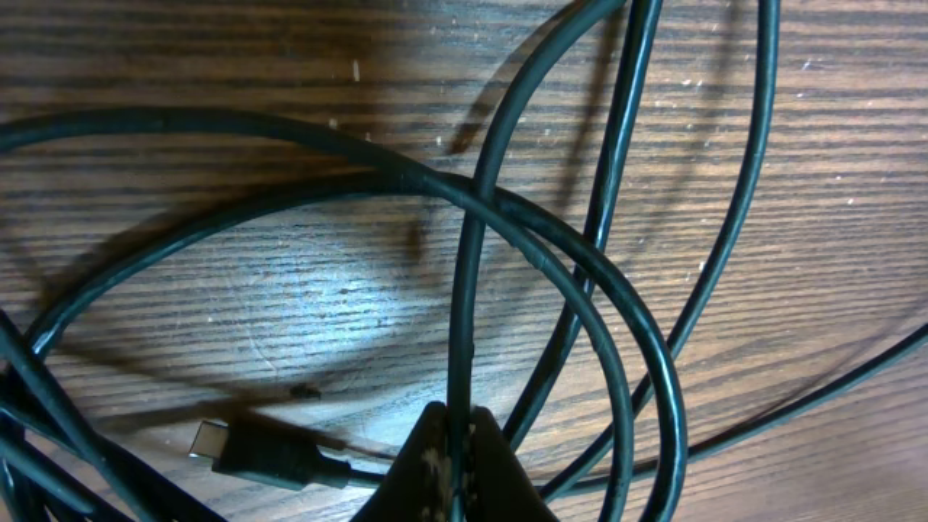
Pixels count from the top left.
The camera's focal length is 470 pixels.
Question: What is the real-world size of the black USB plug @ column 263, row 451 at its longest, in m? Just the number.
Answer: 0.041

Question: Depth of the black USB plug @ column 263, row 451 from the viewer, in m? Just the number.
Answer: 0.119

